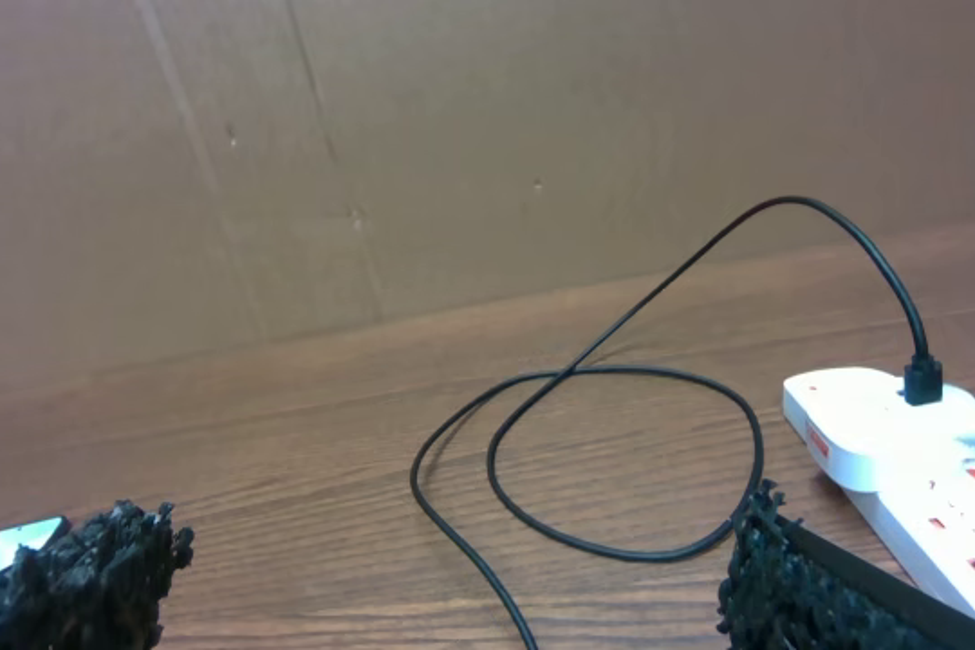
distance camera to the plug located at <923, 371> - 10.5 inches.
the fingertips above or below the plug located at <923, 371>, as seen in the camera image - Below.
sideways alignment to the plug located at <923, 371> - 8.4 inches to the right.
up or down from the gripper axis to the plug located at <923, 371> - Down.
